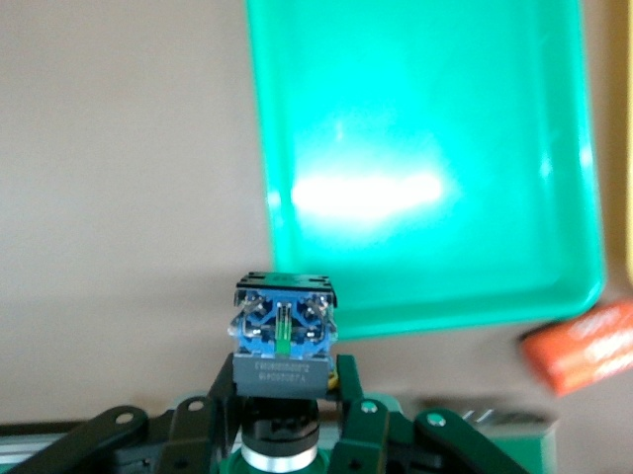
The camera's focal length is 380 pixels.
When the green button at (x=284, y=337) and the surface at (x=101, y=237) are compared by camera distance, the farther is the surface at (x=101, y=237).
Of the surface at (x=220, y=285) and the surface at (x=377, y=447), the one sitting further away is the surface at (x=220, y=285).
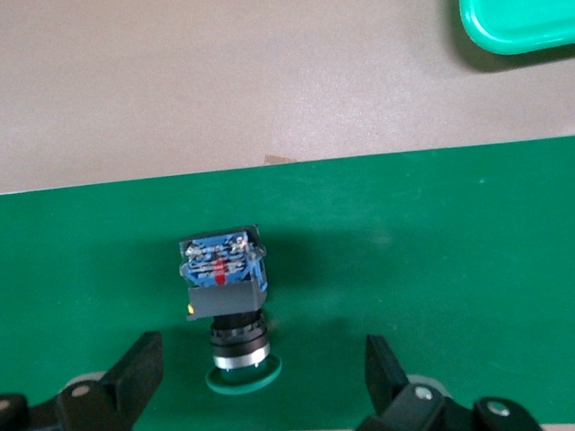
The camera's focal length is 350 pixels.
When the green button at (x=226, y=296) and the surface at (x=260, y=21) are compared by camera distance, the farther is the surface at (x=260, y=21).
